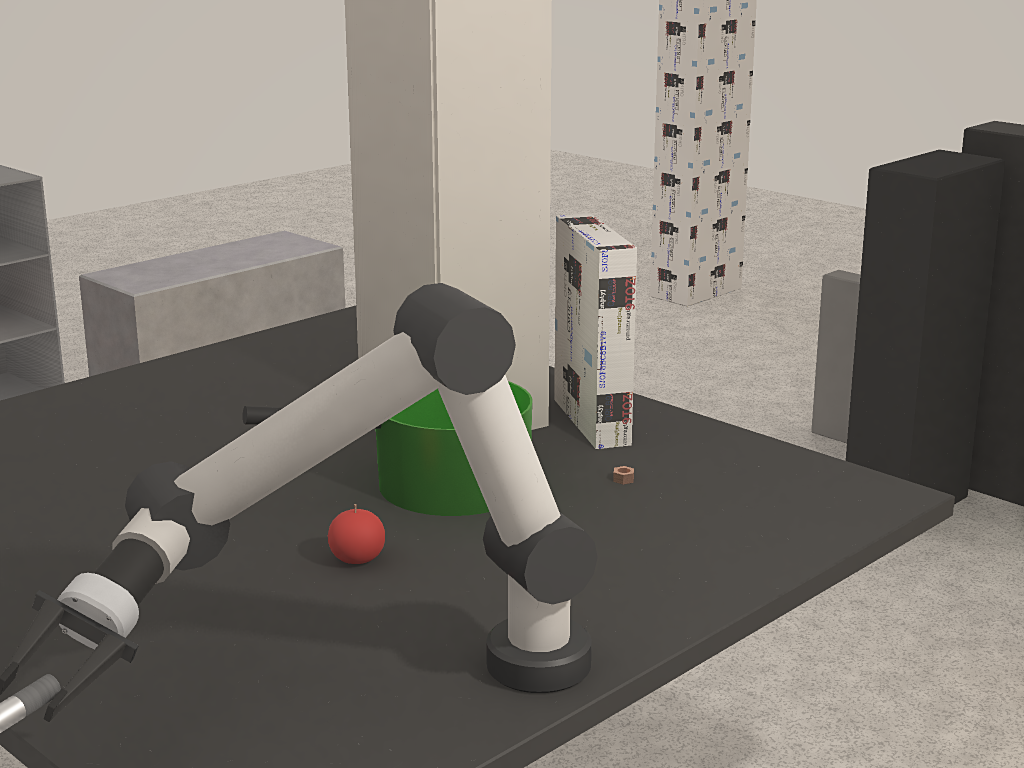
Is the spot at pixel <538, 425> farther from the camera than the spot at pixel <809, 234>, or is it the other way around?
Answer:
spot at pixel <809, 234>
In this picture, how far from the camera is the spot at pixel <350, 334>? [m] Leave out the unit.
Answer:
2.52
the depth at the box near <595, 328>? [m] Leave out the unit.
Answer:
1.99
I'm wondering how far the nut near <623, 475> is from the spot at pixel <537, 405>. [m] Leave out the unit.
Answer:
0.22
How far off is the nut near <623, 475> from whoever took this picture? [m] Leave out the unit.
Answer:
1.93
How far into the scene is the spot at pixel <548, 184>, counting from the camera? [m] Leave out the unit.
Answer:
2.01
